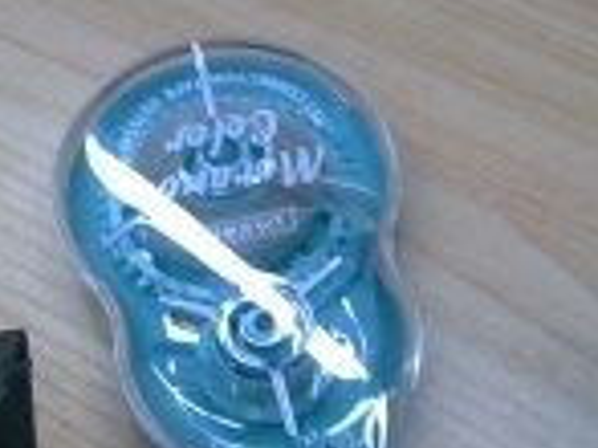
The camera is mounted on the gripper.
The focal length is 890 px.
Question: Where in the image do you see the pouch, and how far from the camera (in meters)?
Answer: Not in frame.

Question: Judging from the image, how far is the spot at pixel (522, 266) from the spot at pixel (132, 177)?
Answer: 0.062 m.

